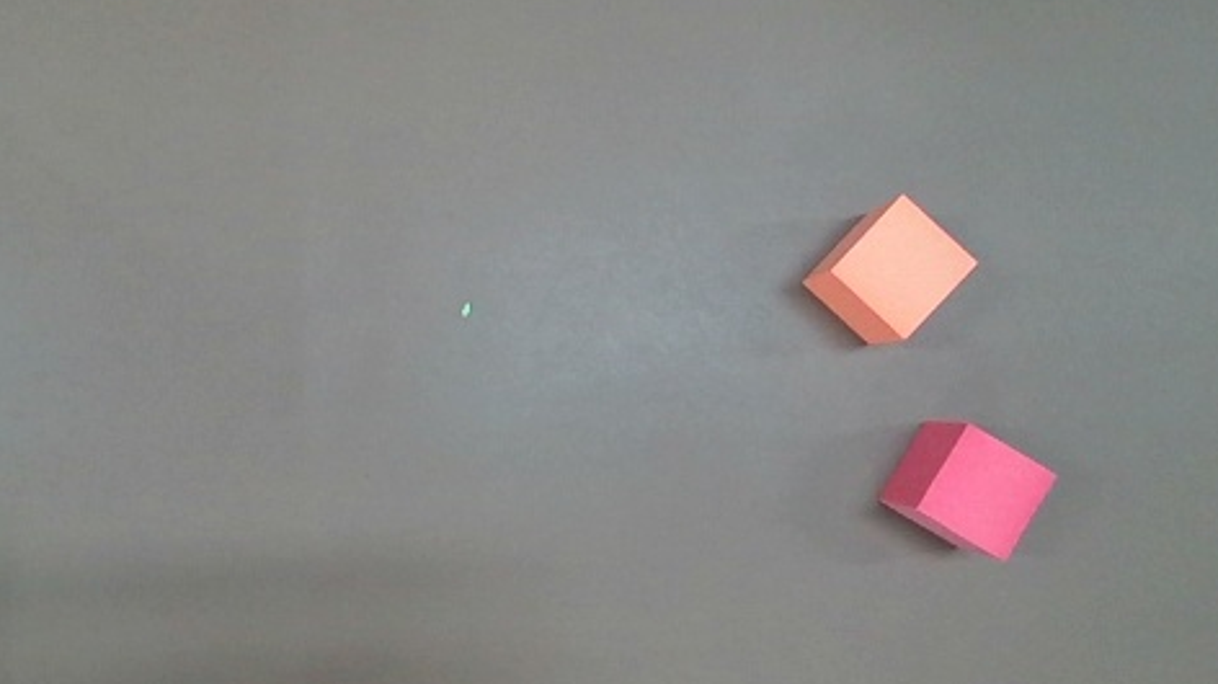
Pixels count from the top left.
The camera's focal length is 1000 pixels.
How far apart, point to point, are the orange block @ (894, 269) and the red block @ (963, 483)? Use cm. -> 13.2 centimetres.
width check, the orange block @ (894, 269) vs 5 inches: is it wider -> No.
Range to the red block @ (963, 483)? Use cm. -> 58.2 centimetres.
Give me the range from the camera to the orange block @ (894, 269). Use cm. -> 57.9 centimetres.
